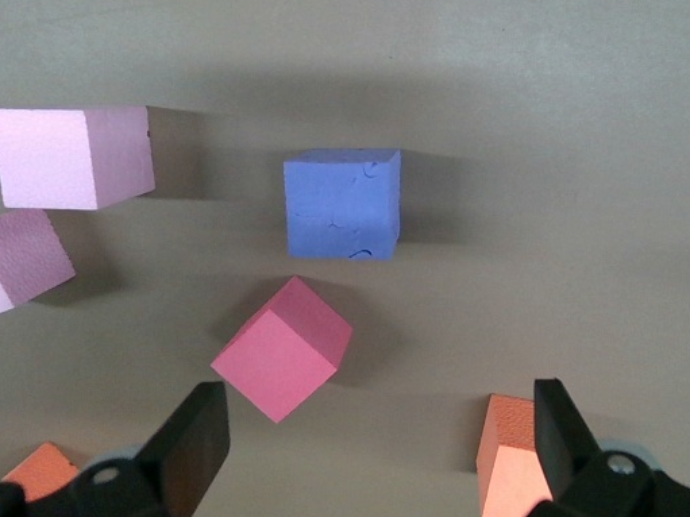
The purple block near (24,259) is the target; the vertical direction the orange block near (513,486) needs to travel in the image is up.
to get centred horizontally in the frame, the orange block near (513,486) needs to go left.
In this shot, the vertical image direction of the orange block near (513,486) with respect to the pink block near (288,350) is down.
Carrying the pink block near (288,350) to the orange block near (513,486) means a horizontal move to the right in the frame.
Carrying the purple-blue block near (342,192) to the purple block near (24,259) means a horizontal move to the left in the frame.
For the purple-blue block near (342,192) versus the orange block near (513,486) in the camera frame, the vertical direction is up.
